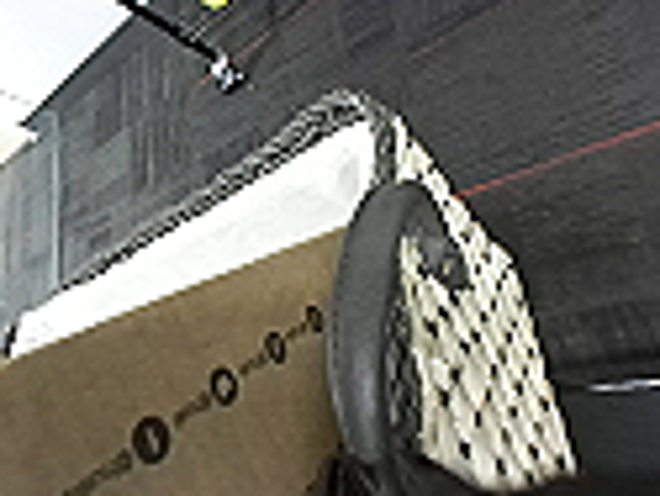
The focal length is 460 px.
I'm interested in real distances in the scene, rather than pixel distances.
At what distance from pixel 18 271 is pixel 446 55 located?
1981 mm

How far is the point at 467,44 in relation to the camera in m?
0.915

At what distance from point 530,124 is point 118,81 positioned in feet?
4.831

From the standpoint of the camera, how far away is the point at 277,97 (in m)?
1.192

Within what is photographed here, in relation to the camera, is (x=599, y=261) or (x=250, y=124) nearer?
(x=599, y=261)

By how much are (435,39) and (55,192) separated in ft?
5.364

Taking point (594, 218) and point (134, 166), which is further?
point (134, 166)

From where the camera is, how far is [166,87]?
1492mm

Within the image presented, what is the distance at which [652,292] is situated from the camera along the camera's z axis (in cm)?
69.3

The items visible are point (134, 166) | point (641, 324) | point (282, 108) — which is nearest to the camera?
point (641, 324)

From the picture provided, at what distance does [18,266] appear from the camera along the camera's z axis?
1.971 metres

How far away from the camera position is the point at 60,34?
1523 millimetres

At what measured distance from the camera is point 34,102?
1.787 meters

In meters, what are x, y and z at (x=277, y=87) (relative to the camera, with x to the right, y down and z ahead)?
(-0.139, -0.420, 1.198)

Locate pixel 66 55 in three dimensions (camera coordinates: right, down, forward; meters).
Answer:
(-0.955, -0.698, 1.605)

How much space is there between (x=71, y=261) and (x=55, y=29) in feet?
2.694

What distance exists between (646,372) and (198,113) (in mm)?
1254

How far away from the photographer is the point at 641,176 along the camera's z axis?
2.372ft

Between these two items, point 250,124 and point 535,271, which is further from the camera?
point 250,124

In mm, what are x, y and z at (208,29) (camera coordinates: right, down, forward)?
(-376, -677, 1405)

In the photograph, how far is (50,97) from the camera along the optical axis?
1776 mm

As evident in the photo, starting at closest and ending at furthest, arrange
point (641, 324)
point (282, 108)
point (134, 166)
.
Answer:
point (641, 324) < point (282, 108) < point (134, 166)

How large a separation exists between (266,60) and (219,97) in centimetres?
18.9
